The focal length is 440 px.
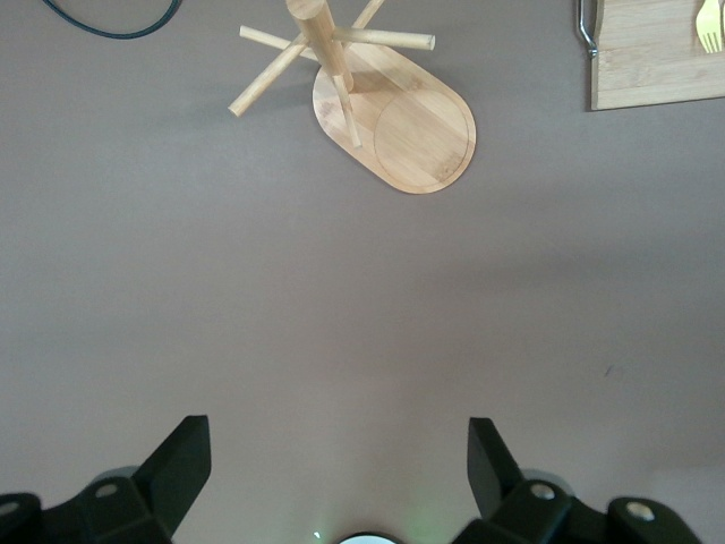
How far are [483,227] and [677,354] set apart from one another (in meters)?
0.34

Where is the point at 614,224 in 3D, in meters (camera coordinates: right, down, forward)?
(0.331, -0.069, 0.580)

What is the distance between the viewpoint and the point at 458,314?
2.022ft

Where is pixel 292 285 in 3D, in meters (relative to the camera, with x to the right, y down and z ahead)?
(-0.102, 0.011, 0.613)

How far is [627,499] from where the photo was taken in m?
0.10

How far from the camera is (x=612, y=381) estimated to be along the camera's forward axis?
0.63 metres

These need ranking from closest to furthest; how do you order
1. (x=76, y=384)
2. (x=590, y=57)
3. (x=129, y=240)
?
(x=590, y=57), (x=129, y=240), (x=76, y=384)

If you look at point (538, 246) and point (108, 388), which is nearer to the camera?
point (538, 246)

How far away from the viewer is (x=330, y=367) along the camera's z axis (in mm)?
641

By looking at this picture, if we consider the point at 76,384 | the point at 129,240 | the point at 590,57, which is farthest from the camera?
the point at 76,384

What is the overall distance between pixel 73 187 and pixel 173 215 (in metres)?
0.14

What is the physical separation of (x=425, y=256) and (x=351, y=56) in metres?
0.27

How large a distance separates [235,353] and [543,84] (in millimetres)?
549

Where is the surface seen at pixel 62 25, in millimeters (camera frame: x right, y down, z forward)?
(-378, -313, 544)

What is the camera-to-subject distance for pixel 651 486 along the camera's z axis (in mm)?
673

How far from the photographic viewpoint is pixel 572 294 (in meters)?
0.60

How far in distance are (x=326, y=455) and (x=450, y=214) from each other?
40.8 cm

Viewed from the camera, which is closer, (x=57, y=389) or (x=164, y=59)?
(x=164, y=59)

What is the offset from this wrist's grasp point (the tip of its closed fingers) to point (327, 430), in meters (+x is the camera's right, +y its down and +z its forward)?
(-0.048, 0.170, 0.502)

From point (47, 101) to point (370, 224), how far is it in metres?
0.45

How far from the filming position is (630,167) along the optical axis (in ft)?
1.84

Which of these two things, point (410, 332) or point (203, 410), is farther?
point (203, 410)

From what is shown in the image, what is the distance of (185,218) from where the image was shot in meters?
0.60

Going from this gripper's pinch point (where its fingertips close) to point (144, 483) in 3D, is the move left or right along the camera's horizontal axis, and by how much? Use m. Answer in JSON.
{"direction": "left", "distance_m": 0.048}

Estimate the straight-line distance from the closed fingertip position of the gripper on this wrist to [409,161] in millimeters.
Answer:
452

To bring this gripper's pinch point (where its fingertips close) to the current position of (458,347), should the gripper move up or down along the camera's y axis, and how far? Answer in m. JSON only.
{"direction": "down", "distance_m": 0.038}

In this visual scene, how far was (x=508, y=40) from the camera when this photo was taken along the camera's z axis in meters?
0.53
